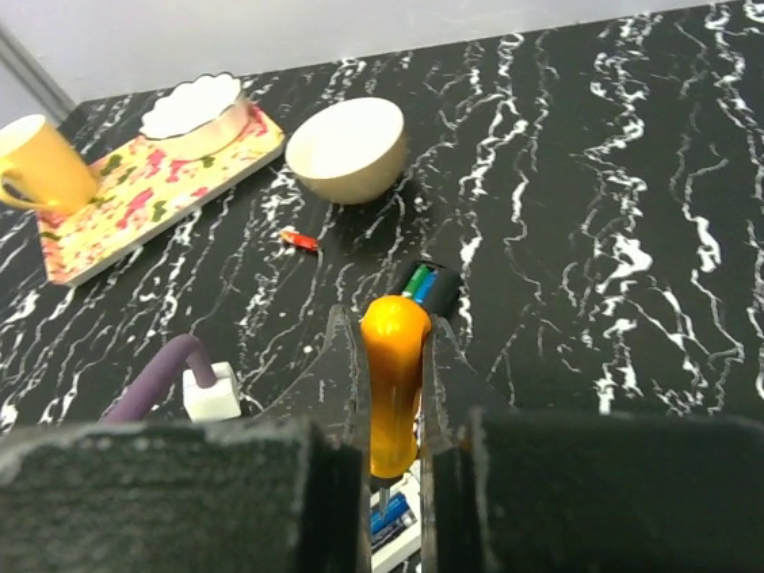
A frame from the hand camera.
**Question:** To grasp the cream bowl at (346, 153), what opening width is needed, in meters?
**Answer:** 0.115 m

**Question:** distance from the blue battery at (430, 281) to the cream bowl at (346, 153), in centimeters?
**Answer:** 18.9 cm

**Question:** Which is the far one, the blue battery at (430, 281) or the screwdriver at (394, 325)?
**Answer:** the blue battery

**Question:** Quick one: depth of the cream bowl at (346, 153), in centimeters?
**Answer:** 53.1 cm

